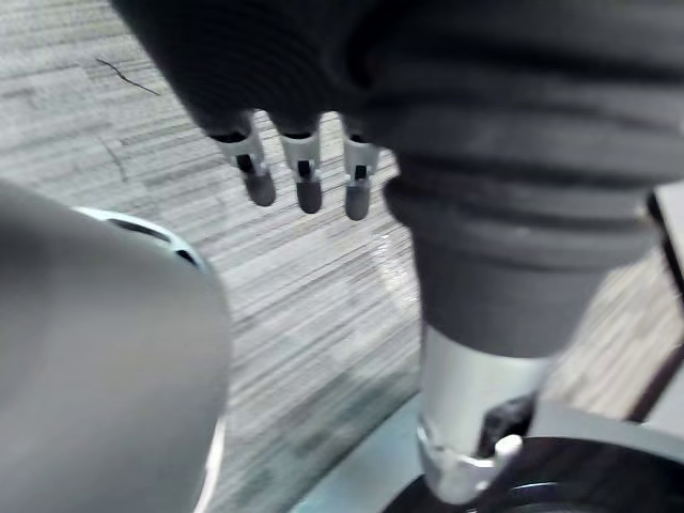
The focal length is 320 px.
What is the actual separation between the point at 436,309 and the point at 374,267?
0.61 metres

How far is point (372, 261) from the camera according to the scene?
680 mm

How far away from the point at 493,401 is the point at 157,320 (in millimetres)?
138

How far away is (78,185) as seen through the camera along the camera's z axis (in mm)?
474

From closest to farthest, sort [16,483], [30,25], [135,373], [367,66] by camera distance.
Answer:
[367,66] → [16,483] → [135,373] → [30,25]

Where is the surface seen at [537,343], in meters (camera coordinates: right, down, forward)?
(0.041, 0.017, 0.071)

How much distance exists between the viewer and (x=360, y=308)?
0.66 metres

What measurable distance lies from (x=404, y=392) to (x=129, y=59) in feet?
2.56

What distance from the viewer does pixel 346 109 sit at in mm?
61

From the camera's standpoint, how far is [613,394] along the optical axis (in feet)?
3.26

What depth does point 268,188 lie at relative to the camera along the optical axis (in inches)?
7.53

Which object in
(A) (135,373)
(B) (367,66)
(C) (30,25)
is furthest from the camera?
(C) (30,25)

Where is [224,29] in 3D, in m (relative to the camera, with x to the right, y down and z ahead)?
(-0.022, -0.042, 0.057)

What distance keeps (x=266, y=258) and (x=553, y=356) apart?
1.801 feet

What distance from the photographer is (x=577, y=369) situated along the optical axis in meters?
0.93

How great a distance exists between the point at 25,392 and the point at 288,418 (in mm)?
534

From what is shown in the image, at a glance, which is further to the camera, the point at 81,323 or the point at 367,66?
the point at 81,323

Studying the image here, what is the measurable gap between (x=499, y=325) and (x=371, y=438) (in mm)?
630

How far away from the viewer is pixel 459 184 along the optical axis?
0.175ft

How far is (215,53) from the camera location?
0.210 feet

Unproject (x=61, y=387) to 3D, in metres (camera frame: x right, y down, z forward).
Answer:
(-0.100, 0.042, 0.112)

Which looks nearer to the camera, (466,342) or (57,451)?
(466,342)

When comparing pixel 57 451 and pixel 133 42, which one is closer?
pixel 57 451
